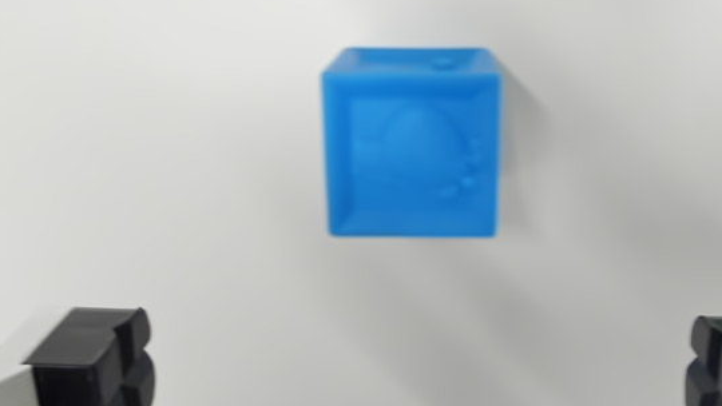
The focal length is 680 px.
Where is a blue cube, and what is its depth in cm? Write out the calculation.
Pixel: (411, 114)
Endpoints: (325, 142), (498, 142)
Apparent size = 498 - 325 = 173 px
True size ≈ 5.2 cm
Depth = focal length * true size / apparent size = 680 * 5.2 / 173 = 20.4 cm
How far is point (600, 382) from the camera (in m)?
0.289
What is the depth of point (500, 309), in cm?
28.0
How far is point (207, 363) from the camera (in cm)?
28.7
